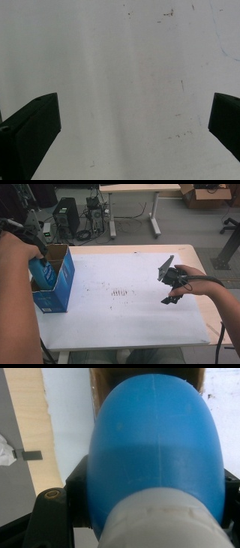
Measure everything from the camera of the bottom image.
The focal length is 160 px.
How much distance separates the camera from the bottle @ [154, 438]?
66 mm.
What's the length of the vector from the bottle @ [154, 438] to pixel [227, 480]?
45 mm.
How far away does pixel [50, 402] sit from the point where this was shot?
324 mm.
